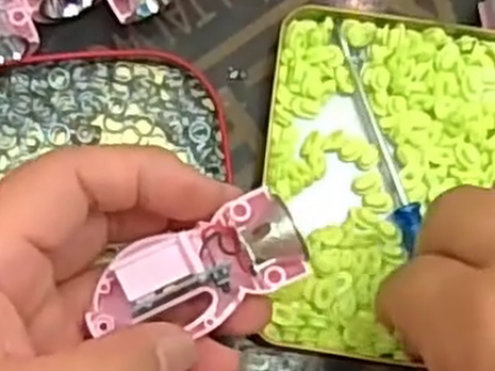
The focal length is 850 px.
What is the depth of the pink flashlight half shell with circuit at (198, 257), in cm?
25.3
